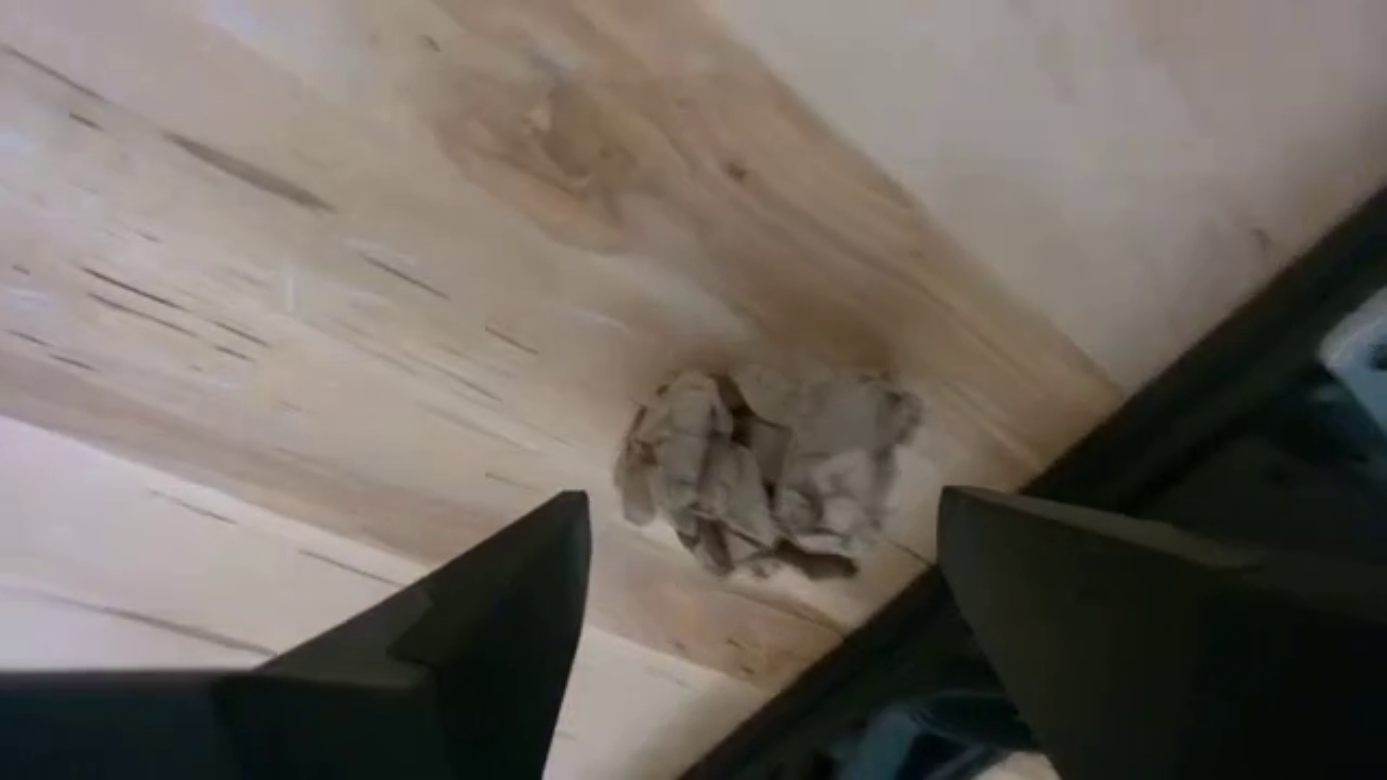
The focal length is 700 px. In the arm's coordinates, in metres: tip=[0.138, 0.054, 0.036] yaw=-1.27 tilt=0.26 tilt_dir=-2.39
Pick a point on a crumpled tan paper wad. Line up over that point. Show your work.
Crumpled tan paper wad: pixel (763, 471)
Going straight down, the gripper lands at: (718, 348)
Error right in the image ≈ 0.009 m
Error up in the image ≈ -0.023 m
Image right, in the arm's axes = (cos(yaw), sin(yaw)) = (cos(-1.27), sin(-1.27)) = (0.296, -0.955)
Image up, in the arm's axes = (-sin(yaw), cos(yaw)) = (0.955, 0.296)
Move = error right × image right + error up × image up = 0.009 × (0.296, -0.955) + (-0.023) × (0.955, 0.296) = (-0.019, -0.015) m
New position = tip + move = (0.138, 0.054) + (-0.019, -0.015) = (0.119, 0.039) m
Length of the move = √((-0.019)² + (-0.015)²) = 0.024 m
Already lined up (within 0.02 m)? 0.024 ≥ 0.02, so no
